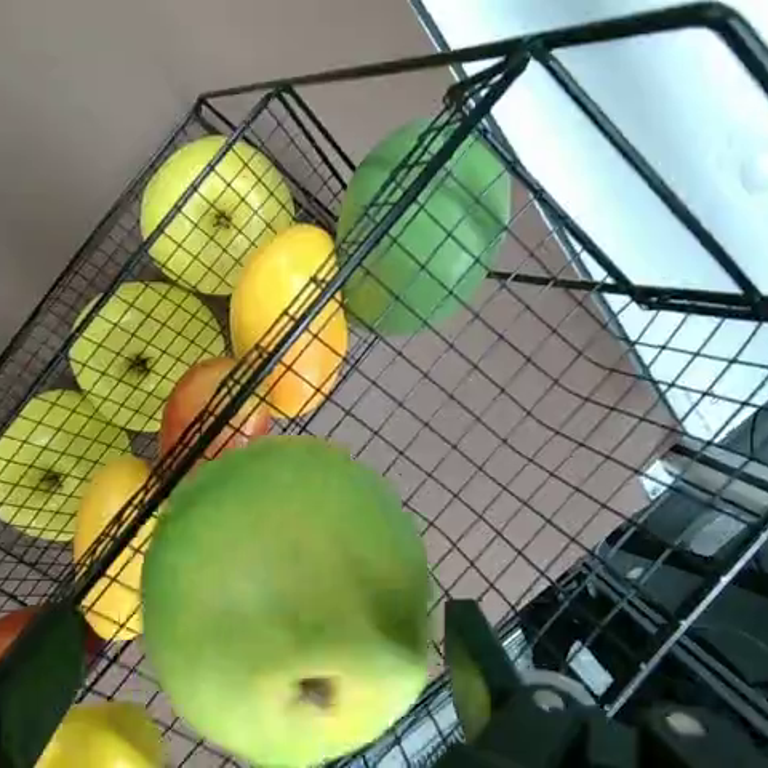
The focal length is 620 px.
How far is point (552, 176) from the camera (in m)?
0.552
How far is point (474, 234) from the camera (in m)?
0.265
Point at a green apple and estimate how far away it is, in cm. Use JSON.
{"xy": [237, 208], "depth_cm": 41.0}
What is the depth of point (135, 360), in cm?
42.5
